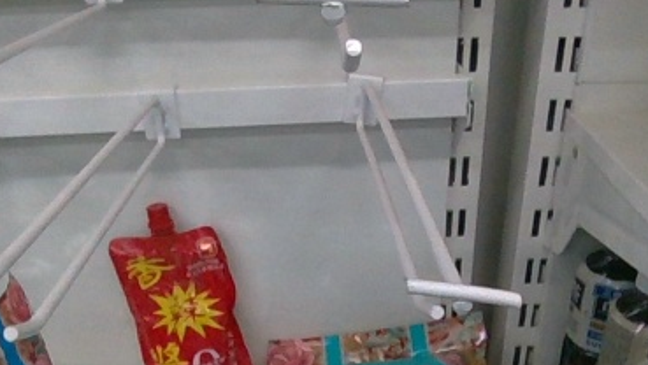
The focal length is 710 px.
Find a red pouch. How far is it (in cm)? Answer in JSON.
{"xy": [176, 276], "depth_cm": 59.4}
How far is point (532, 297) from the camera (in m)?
0.656
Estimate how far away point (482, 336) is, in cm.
65.0
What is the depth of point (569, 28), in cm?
53.6
